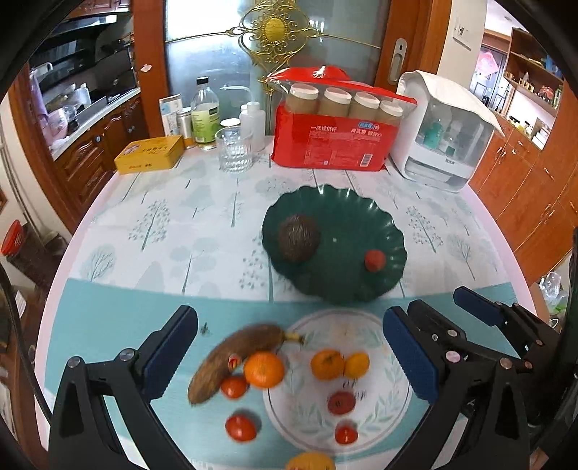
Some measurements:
Prompt: To get to the brown banana, which way along the depth axis does the white lidded storage box at (444,134) move, closer to the camera or farther from it?
(a) closer
(b) farther
Response: (a)

Prompt: The dark green scalloped plate at (347,213) stays where it is. Does the white lidded storage box at (444,134) need to be moved left or right to reach it?
(a) right
(b) left
Response: (b)

Prompt: If the brown banana were pushed to the small red tomato at (374,259), would it move closer to the viewer or farther from the viewer?
(a) farther
(b) closer
Response: (a)

Prompt: Can you confirm whether the brown avocado is wider than 1 inch?
(a) Yes
(b) No
Response: (a)

